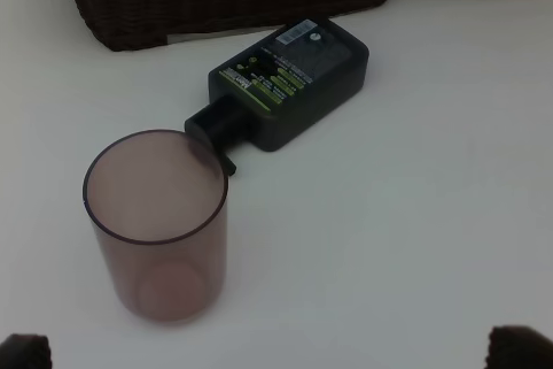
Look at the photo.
**Question:** To grasp the translucent mauve cup, what opening width is needed?
**Answer:** Roughly 63 mm

**Question:** Can you estimate how long the translucent mauve cup is?
**Answer:** Roughly 106 mm

**Question:** What's the distance to the translucent mauve cup from the camera position?
**Answer:** Roughly 376 mm

